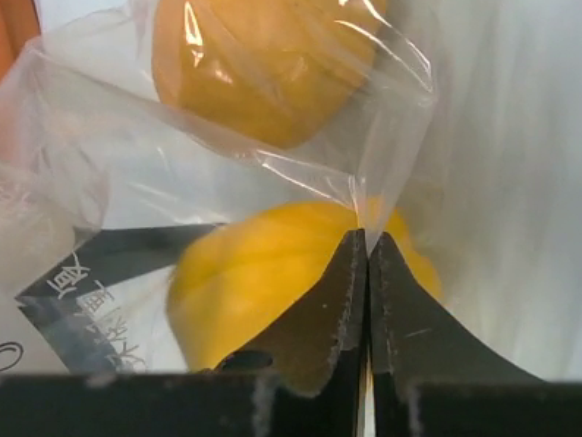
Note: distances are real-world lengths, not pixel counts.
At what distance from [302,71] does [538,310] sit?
111 millimetres

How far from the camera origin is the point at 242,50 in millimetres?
191

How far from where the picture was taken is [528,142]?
0.599 ft

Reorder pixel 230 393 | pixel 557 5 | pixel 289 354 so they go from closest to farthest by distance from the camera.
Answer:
pixel 230 393 < pixel 289 354 < pixel 557 5

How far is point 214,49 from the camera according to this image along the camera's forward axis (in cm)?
19.5

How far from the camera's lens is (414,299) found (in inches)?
3.77

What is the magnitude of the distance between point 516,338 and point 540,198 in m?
0.050

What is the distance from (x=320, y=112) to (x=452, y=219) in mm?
62

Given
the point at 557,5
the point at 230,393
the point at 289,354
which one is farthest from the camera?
the point at 557,5

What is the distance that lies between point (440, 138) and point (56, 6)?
1.273ft

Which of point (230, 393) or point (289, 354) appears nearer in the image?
point (230, 393)

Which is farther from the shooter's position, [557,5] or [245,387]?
[557,5]

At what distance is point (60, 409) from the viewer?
1.37 inches

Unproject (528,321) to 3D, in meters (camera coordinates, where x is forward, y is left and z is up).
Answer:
(0.190, -0.081, -0.035)

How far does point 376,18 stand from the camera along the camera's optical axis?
18.9 cm

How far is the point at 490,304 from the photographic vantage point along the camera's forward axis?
20.0 centimetres

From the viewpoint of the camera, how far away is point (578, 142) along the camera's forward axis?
0.169 m

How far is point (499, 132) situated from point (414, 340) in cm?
13.4

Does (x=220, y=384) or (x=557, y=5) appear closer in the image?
(x=220, y=384)

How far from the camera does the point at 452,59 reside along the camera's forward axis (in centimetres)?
20.4

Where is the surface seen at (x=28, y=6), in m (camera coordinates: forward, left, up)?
(0.520, 0.220, 0.180)

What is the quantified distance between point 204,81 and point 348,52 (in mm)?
49

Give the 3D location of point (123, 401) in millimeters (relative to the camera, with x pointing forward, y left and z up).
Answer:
(34, 10, -10)
